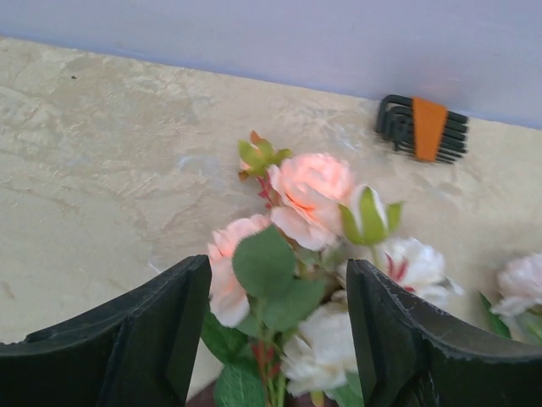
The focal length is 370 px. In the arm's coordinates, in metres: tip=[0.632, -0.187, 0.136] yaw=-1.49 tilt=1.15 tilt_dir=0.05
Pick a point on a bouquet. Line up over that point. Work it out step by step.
Bouquet: pixel (277, 337)
Going straight down, the gripper lands at: (274, 280)
Error right in the picture ≈ 0.003 m
Error up in the picture ≈ -0.030 m
Picture right, in the arm's axes = (cos(yaw), sin(yaw)) = (cos(-1.49), sin(-1.49)) = (0.081, -0.997)
Picture up, in the arm's axes = (-sin(yaw), cos(yaw)) = (0.997, 0.081)
Move = error right * picture right + error up * picture up = 0.003 * (0.081, -0.997) + (-0.030) * (0.997, 0.081) = (-0.030, -0.005) m
Goal = tip + move = (0.632, -0.187) + (-0.030, -0.005) = (0.602, -0.192) m
Length of the move = sqrt((-0.030)^2 + (-0.005)^2) = 0.030 m
Lined up before the move (within 0.02 m)? 0.030 >= 0.02, so no
